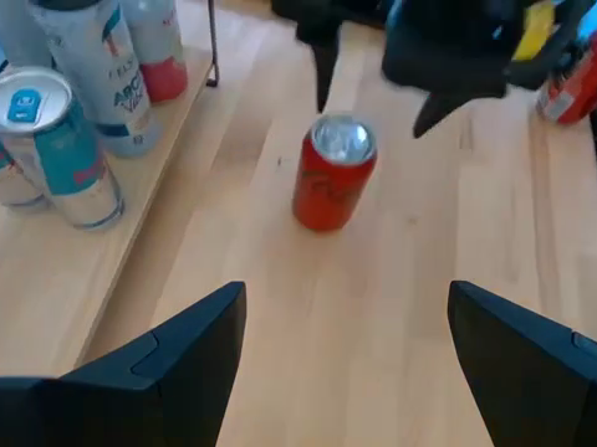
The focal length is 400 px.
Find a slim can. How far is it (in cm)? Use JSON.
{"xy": [340, 147], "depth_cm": 32.8}
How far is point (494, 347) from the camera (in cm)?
8.2
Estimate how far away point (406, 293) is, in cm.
40.7
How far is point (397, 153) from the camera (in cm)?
48.7
